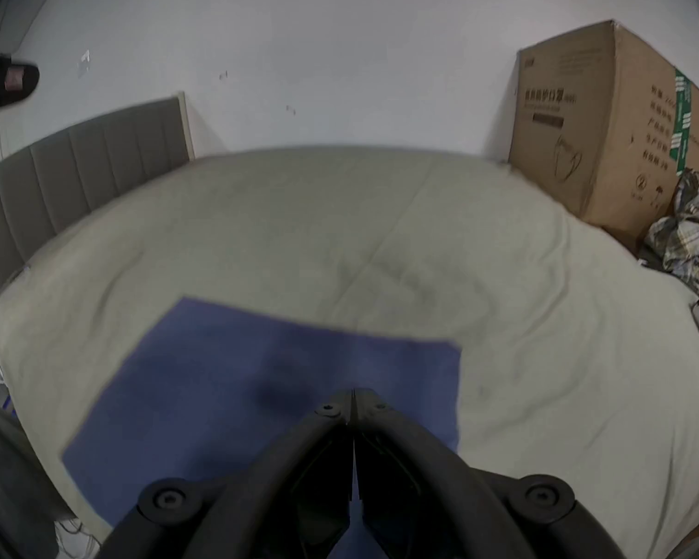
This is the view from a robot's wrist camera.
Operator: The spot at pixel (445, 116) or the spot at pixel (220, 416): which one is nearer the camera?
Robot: spot at pixel (220, 416)
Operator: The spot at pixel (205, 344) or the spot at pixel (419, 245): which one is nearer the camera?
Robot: spot at pixel (205, 344)
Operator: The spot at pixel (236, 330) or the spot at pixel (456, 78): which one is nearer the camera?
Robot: spot at pixel (236, 330)
